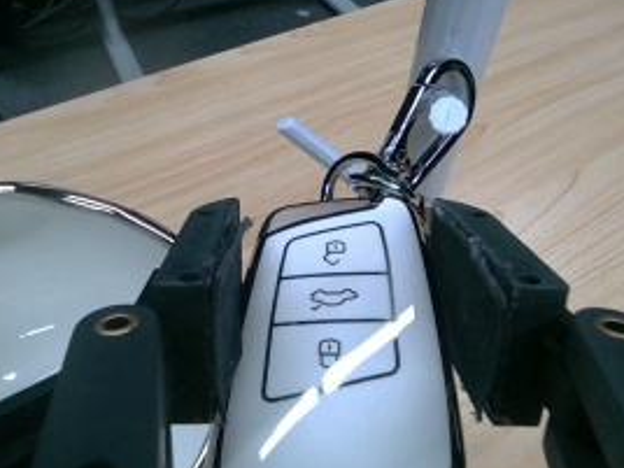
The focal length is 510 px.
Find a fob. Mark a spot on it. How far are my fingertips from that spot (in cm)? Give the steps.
Where the fingertips would meet: at (329, 245), depth ≈ 11.4 cm
Fob: at (343, 413), depth ≈ 7.8 cm
Forward = object depth − fingertip depth = 7.8 − 11.4 = -3.6 cm
Right of the fingertips ≈ -0.1 cm
Down from the fingertips ≈ 2.4 cm
Straight-line distance = √(forward² + right² + down²) = √((-3.6)² + (-0.1)² + 2.4²) = 4.3 cm
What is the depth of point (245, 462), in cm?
7.6
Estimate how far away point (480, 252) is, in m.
0.083
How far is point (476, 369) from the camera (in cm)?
8.2
